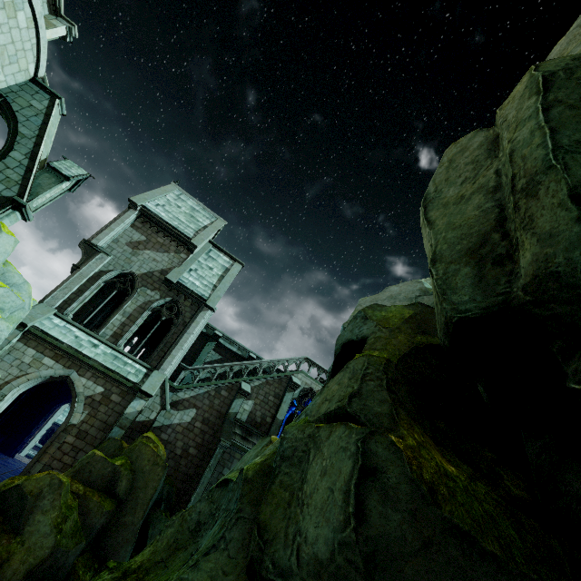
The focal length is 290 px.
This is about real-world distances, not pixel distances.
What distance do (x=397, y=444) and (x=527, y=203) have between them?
3.33 metres

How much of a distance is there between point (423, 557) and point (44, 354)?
17.8 meters

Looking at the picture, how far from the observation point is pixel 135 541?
10.8 meters

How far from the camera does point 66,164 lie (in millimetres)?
14281

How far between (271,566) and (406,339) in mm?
4350

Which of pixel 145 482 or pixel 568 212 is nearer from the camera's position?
pixel 568 212

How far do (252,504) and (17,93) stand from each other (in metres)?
20.3

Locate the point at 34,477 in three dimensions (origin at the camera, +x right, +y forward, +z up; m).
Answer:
(-7.89, 8.97, -5.76)

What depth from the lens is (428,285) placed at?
43.4 feet

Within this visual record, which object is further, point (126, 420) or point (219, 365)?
point (219, 365)

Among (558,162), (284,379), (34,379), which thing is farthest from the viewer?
(284,379)

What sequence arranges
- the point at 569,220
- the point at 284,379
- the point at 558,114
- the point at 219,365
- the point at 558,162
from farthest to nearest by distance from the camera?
the point at 284,379 → the point at 219,365 → the point at 558,114 → the point at 558,162 → the point at 569,220

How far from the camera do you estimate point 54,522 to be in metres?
8.48

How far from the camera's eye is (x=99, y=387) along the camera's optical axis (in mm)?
14922

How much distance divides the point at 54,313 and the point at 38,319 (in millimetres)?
1049

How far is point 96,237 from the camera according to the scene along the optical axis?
18.1m

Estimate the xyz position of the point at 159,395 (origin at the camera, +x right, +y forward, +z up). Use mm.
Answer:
(-7521, 16656, -6012)

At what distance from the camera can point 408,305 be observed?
7.61 m

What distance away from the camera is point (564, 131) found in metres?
3.62

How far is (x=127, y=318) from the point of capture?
1748 cm

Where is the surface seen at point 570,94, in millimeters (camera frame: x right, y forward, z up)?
(3913, 4059, 2733)

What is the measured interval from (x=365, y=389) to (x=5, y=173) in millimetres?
16752
